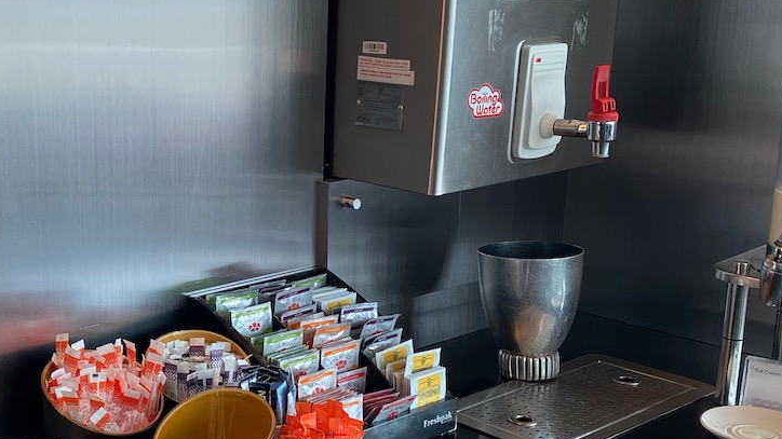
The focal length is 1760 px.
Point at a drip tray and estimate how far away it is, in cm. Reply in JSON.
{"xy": [578, 403], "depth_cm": 207.2}
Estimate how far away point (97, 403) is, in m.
1.78
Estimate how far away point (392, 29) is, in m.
2.01
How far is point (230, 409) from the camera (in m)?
1.74
